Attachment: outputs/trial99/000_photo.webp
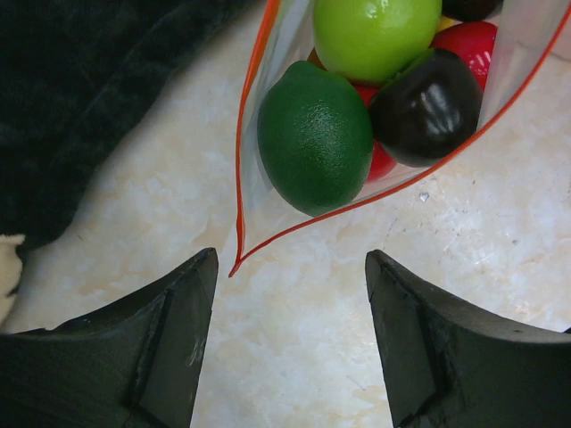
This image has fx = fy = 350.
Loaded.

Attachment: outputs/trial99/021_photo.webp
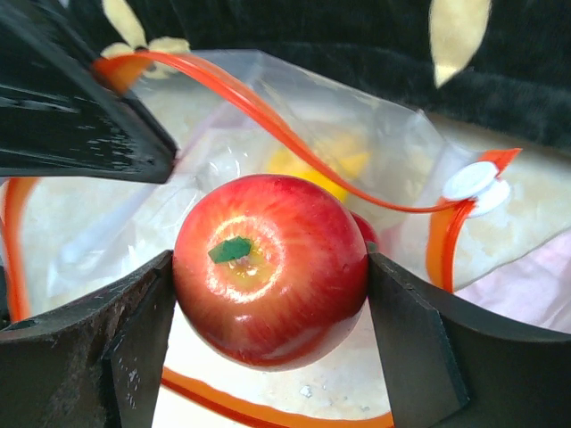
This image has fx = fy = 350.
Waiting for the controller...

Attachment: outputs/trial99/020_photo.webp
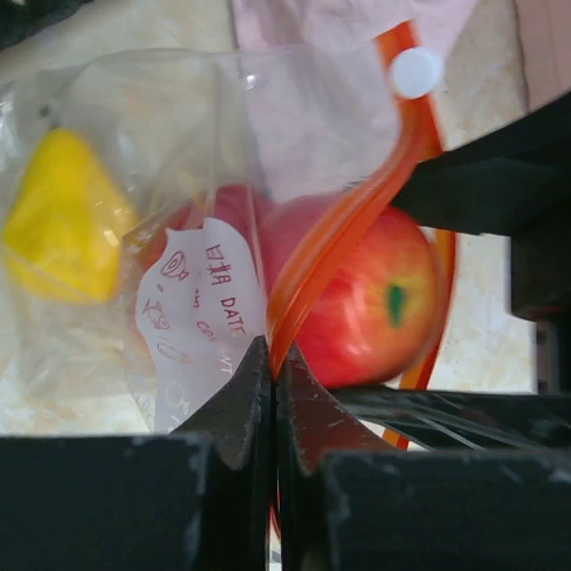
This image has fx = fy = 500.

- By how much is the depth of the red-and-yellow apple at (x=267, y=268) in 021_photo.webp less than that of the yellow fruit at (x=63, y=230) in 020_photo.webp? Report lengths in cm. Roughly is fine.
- 16 centimeters
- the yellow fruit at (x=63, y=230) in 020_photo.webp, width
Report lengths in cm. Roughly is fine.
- 6 centimeters
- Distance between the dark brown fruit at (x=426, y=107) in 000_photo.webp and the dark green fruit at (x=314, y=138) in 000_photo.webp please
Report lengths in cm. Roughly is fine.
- 6 centimeters
